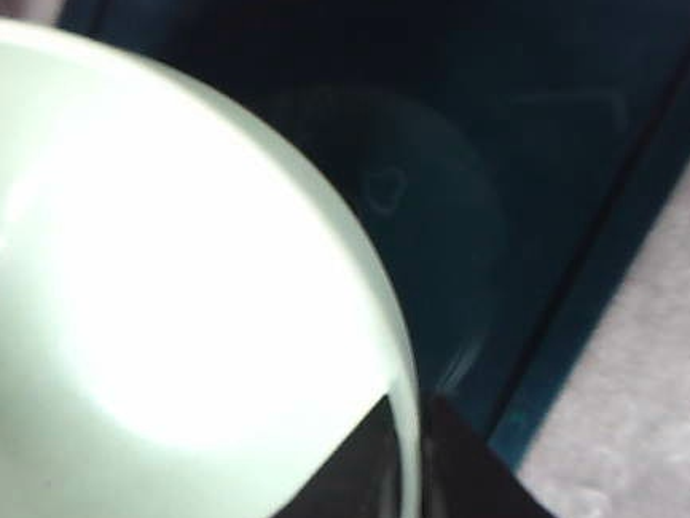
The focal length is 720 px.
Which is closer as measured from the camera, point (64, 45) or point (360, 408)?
point (64, 45)

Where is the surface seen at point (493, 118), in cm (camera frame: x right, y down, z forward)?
(3.6, -3.4, 17.1)

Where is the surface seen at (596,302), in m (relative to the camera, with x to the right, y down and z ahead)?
(0.062, 0.011, 0.173)

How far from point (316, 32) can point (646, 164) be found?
87mm

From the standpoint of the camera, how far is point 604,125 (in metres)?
0.16

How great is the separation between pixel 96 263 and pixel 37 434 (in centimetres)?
4.2

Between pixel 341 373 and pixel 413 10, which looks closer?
pixel 341 373

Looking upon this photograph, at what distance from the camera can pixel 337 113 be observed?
0.18 meters

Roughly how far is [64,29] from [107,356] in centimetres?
9.1

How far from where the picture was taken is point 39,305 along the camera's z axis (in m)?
0.17

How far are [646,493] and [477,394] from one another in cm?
5.0

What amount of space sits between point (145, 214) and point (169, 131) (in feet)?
0.08

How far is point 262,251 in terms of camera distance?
151mm

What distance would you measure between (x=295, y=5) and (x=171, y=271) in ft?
0.24

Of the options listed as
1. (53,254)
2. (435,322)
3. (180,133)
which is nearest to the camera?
(180,133)

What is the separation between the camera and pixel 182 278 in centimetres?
16.0

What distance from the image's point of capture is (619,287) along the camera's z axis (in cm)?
17.2

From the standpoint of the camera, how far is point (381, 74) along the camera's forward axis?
0.18 metres

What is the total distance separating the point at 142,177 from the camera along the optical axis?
14.9 centimetres

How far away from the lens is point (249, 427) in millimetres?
165

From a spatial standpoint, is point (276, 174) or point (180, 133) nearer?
point (276, 174)

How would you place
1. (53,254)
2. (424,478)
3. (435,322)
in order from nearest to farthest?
(424,478) < (53,254) < (435,322)

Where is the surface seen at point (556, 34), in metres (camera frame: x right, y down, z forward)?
(0.049, -0.052, 0.164)
